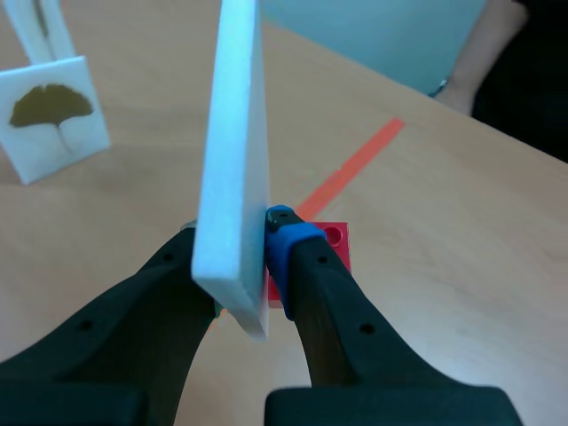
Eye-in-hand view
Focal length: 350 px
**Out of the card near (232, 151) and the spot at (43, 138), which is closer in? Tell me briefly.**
The card near (232, 151), it seems.

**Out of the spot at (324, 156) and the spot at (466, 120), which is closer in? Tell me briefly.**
The spot at (324, 156), it seems.

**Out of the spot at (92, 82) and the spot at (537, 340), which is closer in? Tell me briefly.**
The spot at (537, 340), it seems.

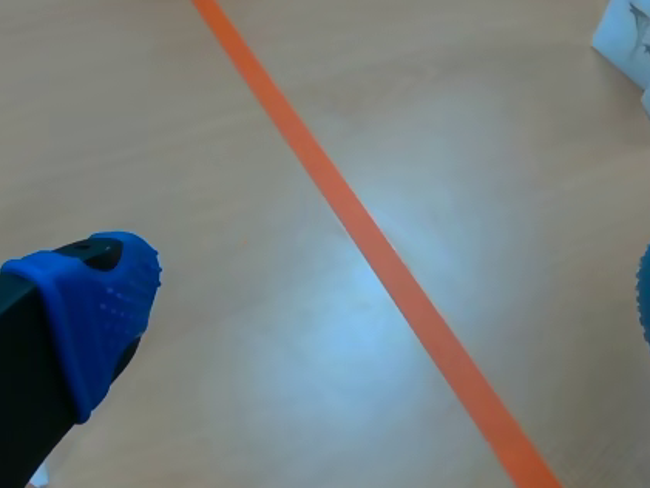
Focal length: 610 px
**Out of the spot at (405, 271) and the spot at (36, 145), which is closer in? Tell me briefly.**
The spot at (405, 271), it seems.

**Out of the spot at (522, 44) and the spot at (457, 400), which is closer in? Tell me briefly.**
The spot at (457, 400), it seems.

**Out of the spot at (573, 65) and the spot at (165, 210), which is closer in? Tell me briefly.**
The spot at (165, 210), it seems.

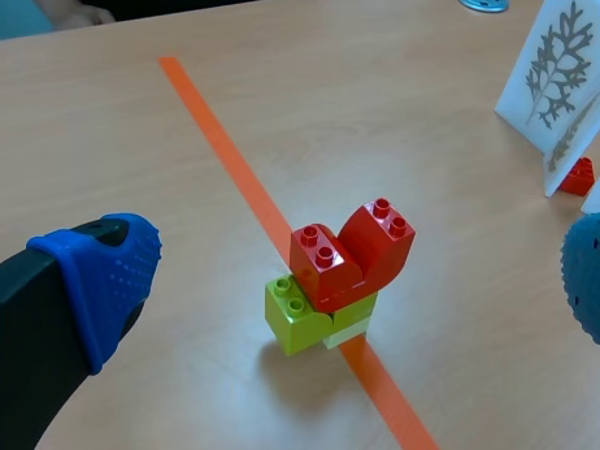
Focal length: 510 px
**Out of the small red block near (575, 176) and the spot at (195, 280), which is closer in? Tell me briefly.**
The spot at (195, 280), it seems.

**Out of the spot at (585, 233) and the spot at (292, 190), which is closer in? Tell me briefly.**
The spot at (585, 233), it seems.

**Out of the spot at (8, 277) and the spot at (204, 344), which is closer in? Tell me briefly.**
The spot at (8, 277), it seems.

